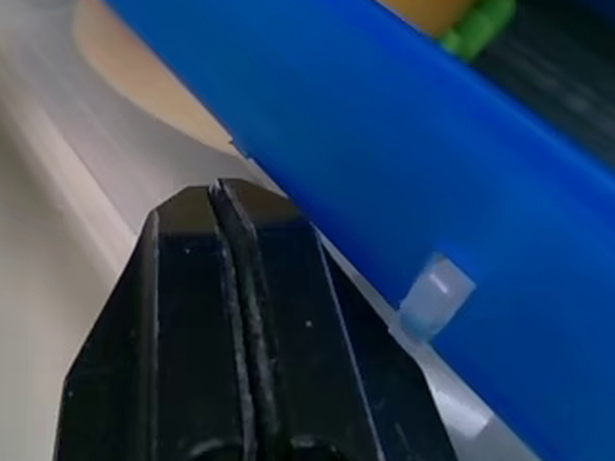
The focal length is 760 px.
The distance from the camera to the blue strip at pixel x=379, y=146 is 79mm.
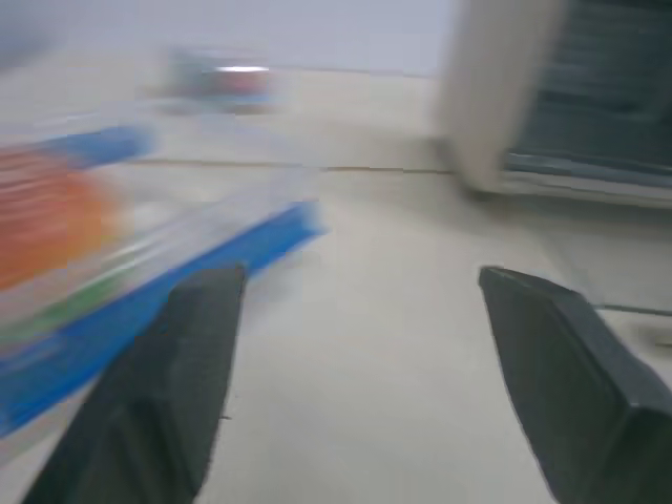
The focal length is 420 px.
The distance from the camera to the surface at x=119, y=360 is 63mm.
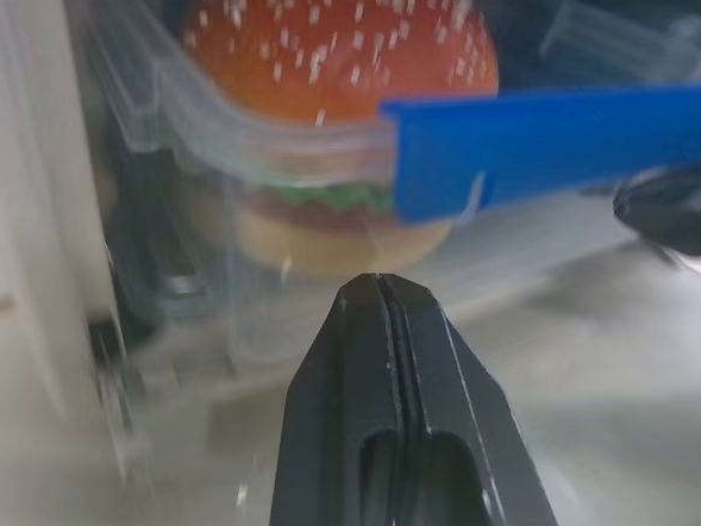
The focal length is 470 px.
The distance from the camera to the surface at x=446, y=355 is 68mm.
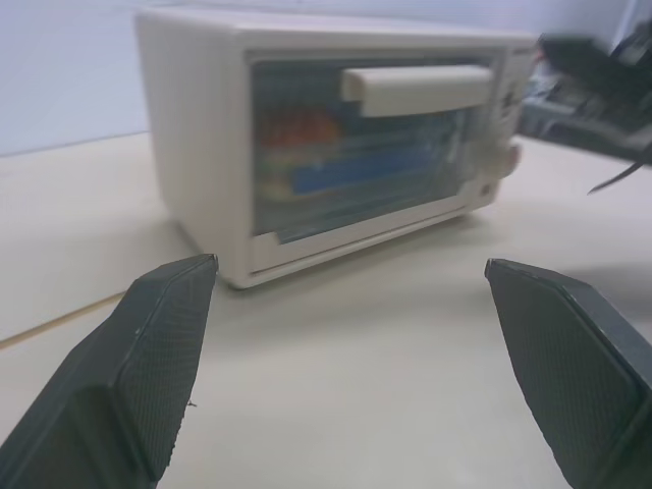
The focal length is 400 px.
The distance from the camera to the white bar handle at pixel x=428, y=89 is 263mm.
